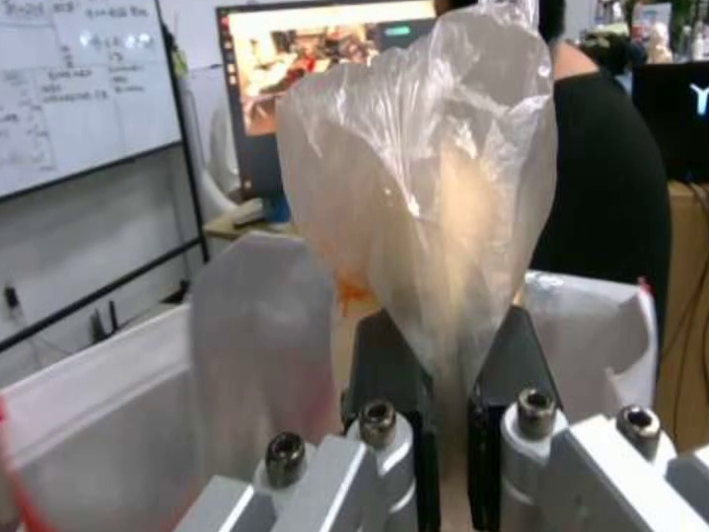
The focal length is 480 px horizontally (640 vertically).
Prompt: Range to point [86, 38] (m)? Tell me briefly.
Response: Point [86, 38] sits about 2.21 metres away.

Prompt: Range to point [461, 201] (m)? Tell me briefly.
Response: Point [461, 201] sits about 0.11 metres away.

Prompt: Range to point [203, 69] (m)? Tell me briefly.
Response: Point [203, 69] sits about 2.69 metres away.

